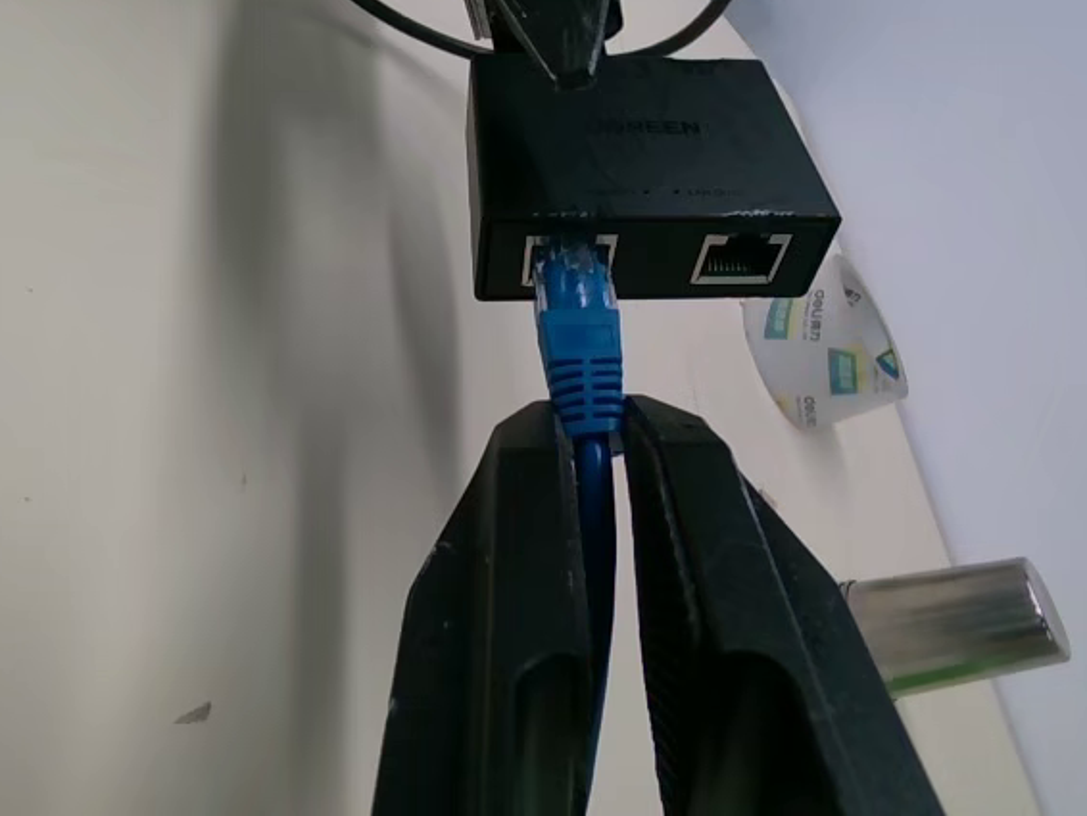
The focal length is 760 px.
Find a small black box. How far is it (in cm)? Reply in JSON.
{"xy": [675, 164], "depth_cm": 13.2}
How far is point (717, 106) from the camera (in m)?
0.139
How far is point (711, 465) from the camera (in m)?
0.078
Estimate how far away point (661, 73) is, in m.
0.141
